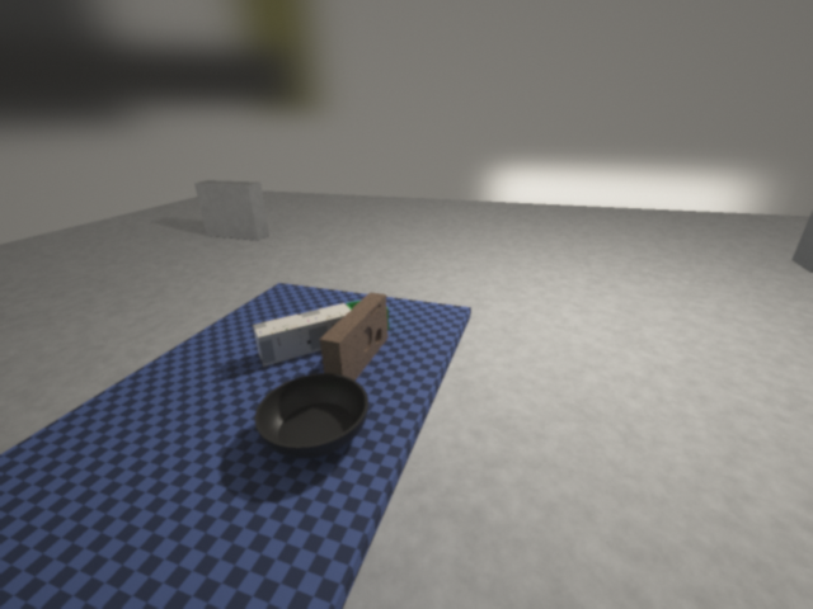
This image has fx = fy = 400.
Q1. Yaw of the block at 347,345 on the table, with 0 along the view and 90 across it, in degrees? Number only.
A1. 20

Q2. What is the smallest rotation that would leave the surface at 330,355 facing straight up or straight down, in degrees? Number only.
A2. 90

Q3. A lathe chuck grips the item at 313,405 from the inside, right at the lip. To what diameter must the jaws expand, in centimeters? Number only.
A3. 15.9

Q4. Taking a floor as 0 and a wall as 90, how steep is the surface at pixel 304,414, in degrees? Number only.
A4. 1

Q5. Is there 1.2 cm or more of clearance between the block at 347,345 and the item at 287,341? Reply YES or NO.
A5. YES

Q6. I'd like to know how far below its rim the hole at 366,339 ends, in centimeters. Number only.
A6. 0.5

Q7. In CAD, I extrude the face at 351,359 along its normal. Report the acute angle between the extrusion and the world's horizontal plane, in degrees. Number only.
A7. 0

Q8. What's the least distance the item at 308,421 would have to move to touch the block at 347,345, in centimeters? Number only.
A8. 1.0

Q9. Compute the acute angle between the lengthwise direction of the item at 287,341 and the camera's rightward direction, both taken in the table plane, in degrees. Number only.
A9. 29

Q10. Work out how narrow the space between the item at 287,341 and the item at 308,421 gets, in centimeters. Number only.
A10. 14.2

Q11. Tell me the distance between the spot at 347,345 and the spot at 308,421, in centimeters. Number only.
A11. 13.9

